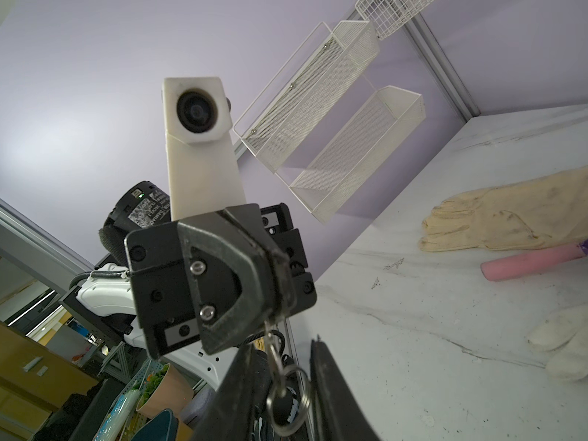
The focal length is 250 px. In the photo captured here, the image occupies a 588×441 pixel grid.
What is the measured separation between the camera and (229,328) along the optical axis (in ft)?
0.328

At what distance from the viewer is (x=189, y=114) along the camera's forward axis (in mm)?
132

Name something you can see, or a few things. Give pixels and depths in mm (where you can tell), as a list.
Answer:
- key ring [304, 397]
- small silver key [272, 355]
- beige glove [523, 213]: 406 mm

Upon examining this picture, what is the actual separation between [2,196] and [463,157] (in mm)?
1115

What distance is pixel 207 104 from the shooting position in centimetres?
13.7

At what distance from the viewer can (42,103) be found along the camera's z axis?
52.4 centimetres

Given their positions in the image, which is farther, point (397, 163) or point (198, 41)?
point (397, 163)

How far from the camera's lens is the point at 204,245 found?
106 mm

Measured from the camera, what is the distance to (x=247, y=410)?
7.4 centimetres

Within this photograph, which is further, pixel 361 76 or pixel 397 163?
pixel 397 163

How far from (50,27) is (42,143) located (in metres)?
0.237

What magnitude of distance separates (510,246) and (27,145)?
0.982 m

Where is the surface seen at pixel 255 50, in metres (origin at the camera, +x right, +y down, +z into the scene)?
(-0.094, -0.378, 0.573)

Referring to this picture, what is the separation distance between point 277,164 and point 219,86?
0.403 metres

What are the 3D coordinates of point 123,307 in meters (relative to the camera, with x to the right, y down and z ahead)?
(-0.233, 0.110, 0.326)

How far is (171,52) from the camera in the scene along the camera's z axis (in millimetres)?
543

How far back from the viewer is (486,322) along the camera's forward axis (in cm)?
35.3

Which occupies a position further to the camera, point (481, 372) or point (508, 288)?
point (508, 288)
